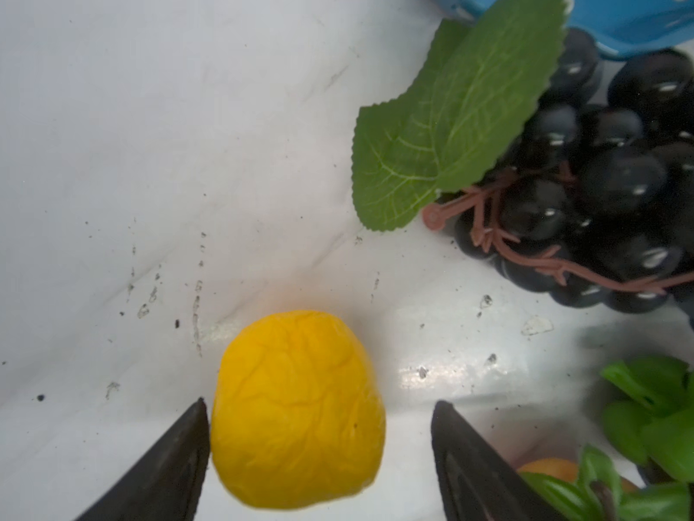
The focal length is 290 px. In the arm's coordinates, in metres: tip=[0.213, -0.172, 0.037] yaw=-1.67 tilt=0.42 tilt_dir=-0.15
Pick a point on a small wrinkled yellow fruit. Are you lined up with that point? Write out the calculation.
Small wrinkled yellow fruit: at (297, 431)
Going straight down, the gripper lands at: (321, 419)
Offset right in the image ≈ -0.007 m
Offset up in the image ≈ 0.008 m, ignoring height (the point only appears below the landing spot because of the viewpoint)
Image right, in the arm's axes = (cos(yaw), sin(yaw)) = (cos(-1.67), sin(-1.67)) = (-0.099, -0.995)
Image up, in the arm's axes = (-sin(yaw), cos(yaw)) = (0.995, -0.099)
Move = offset right × image right + offset up × image up = -0.007 × (-0.099, -0.995) + 0.008 × (0.995, -0.099) = (0.009, 0.006) m
New position = tip + move = (0.213, -0.172) + (0.009, 0.006) = (0.222, -0.166) m
Length of the move = √(0.009² + 0.006²) = 0.011 m
Lined up (within 0.02 m)? 0.011 < 0.02, so yes
